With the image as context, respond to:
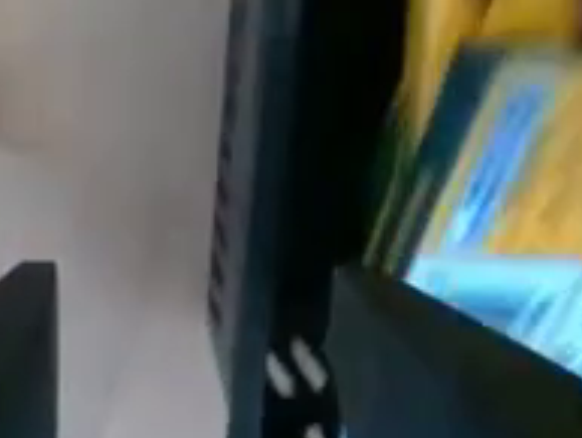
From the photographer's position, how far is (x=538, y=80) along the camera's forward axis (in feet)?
0.387

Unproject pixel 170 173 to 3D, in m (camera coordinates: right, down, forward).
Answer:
(-0.023, -0.008, 0.180)

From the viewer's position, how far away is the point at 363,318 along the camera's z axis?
100 millimetres

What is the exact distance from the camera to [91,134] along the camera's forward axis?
0.172 m

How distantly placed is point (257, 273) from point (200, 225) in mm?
55

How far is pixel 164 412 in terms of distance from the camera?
193mm

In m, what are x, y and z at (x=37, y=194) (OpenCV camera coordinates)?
(-0.045, -0.004, 0.171)

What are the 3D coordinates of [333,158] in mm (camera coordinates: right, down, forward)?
(5, -8, 134)

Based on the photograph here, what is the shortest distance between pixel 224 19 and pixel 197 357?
0.065m

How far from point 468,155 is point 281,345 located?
37mm

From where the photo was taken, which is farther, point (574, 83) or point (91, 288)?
point (91, 288)

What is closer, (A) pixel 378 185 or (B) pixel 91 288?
(A) pixel 378 185

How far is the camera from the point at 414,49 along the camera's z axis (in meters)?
0.124

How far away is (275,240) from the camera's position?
0.434 ft

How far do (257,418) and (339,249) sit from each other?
25 mm

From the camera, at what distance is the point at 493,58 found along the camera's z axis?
0.384 ft

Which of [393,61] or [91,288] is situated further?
[91,288]

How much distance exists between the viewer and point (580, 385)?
8.2cm

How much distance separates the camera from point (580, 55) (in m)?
0.122

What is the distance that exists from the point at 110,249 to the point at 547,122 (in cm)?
8.7
